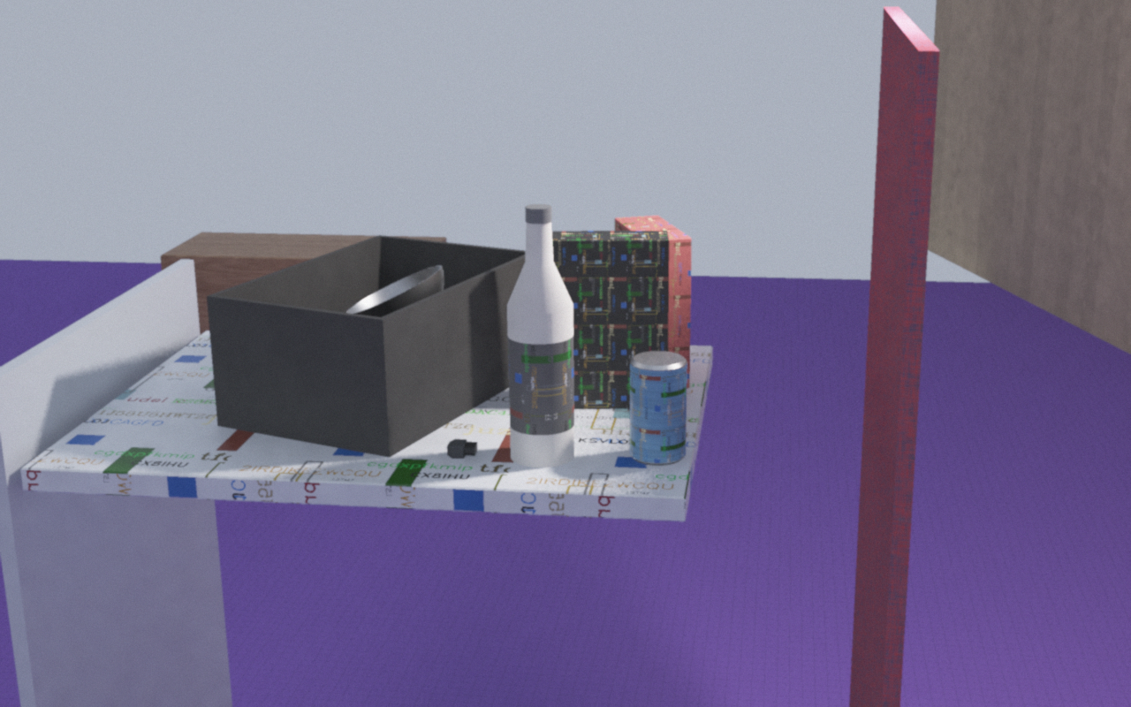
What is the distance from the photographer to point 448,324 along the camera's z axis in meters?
1.859

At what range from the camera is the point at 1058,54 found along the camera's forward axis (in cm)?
566.9

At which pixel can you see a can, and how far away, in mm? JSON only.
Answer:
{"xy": [657, 407], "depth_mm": 1714}

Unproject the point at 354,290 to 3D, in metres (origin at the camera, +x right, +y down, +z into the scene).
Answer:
(-0.298, -0.089, 2.109)

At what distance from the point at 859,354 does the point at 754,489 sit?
1.365m

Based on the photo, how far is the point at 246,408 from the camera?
1.858 metres

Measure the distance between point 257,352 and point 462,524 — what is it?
2.174 meters

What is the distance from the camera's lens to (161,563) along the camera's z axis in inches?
86.77

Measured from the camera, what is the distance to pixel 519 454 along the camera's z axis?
174.4 cm

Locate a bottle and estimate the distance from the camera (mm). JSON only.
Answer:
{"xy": [541, 353], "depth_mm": 1697}

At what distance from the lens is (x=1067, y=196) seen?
5672 mm

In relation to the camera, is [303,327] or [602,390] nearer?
[303,327]

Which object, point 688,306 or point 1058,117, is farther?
point 1058,117

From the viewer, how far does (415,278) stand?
6.717 ft

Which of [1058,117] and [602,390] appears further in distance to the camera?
[1058,117]

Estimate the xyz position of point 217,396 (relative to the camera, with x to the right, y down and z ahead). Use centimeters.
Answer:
(-43.7, 5.4, 187.5)

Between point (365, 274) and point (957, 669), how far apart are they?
5.665ft

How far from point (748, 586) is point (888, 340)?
1913 millimetres

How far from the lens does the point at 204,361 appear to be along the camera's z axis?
2153mm
